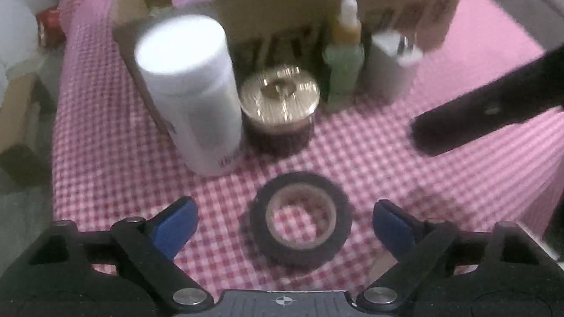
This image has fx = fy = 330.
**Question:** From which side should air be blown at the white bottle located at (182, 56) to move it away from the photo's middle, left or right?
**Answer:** Right.

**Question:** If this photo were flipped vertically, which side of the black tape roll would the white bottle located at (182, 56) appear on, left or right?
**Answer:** Left.

